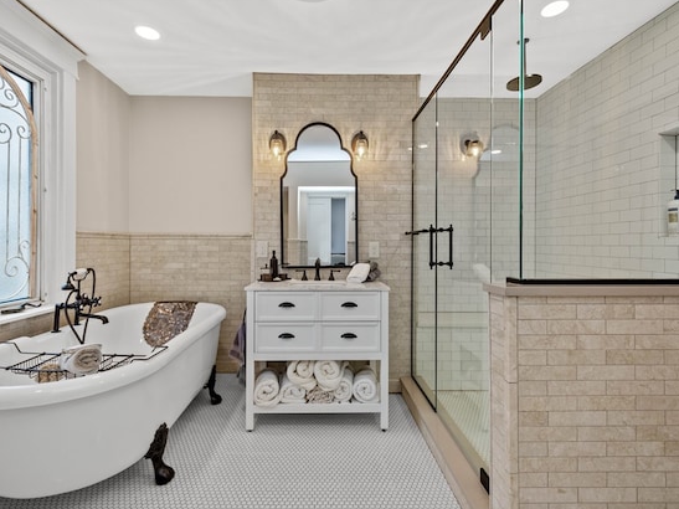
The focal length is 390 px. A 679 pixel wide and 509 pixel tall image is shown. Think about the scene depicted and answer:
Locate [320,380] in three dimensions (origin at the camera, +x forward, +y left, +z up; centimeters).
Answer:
(245, 12, -80)

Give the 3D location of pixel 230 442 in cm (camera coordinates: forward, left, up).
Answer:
(225, 64, -110)

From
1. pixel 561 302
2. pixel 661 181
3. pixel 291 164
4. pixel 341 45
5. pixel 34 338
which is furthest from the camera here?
pixel 291 164

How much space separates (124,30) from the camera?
238cm

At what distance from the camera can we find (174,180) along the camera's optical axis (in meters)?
3.40

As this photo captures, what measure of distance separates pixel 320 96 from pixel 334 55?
1.29 ft

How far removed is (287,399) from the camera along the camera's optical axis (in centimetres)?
245

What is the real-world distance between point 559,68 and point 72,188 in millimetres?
2939

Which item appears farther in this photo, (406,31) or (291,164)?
(291,164)

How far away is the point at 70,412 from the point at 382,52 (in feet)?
8.81

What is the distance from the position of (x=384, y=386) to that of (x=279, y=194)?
1.63m

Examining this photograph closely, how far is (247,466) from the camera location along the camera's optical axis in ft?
6.60

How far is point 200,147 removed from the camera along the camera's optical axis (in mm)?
3402

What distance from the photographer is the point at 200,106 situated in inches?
134

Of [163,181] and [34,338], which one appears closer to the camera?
[34,338]

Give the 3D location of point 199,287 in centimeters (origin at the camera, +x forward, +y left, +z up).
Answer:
(334, 122, -29)

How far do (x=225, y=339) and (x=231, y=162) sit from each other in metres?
1.56

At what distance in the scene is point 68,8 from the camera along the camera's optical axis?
214 cm

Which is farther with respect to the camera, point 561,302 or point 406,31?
point 406,31

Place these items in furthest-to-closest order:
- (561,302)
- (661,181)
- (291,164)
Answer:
(291,164) → (661,181) → (561,302)

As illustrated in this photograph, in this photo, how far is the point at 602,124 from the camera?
184 cm

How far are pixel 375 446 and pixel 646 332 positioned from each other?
151 centimetres

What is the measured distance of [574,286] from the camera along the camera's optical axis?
4.21 ft
